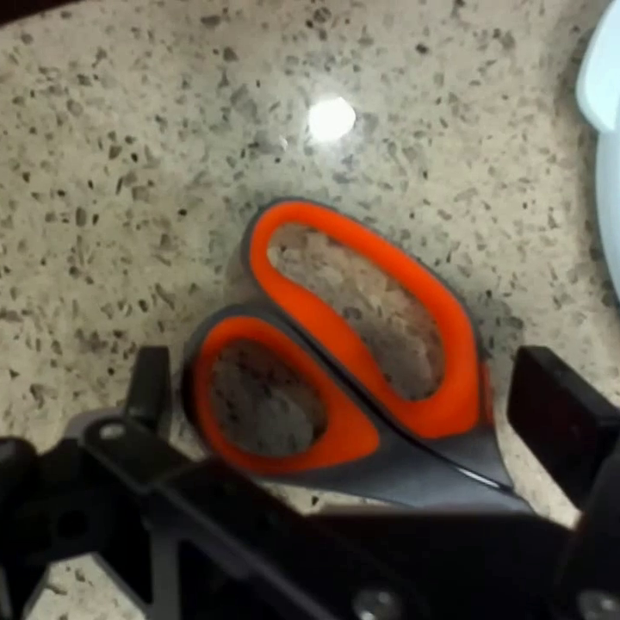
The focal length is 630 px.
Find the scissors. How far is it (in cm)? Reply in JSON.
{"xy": [405, 450], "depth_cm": 16.2}
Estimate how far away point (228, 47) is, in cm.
17.9
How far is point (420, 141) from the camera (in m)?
0.181
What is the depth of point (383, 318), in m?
0.174
